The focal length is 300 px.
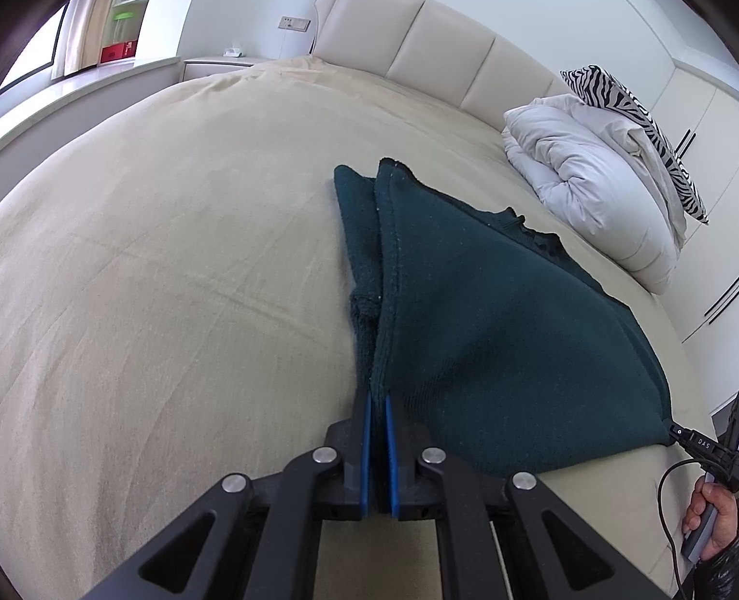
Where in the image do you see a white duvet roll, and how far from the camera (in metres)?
(592, 189), 0.458 metres

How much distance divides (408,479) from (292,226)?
0.143 meters

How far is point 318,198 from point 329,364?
126 mm

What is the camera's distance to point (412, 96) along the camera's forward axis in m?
1.113

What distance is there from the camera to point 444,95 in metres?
1.304

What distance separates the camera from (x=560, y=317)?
8.13 inches

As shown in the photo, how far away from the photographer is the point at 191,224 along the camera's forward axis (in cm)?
13.4

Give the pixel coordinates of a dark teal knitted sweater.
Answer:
[495, 315]

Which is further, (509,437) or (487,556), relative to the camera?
(509,437)

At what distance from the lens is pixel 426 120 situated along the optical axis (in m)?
0.652

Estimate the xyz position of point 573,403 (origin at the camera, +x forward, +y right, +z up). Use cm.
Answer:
(15.6, 13.9, -6.8)

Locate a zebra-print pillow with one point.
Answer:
(630, 112)

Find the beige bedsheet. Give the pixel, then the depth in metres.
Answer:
(157,277), 0.106 metres

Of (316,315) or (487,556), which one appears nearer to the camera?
(487,556)

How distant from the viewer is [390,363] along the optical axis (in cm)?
12.8

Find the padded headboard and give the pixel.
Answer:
[424, 41]

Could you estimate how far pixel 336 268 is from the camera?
0.506 ft

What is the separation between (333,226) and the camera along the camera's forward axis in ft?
0.585

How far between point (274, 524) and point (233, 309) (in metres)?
0.087

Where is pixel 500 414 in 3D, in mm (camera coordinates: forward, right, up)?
(133, 68, -59)

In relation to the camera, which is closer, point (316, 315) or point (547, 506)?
point (547, 506)

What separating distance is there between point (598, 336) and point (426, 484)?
0.255 metres
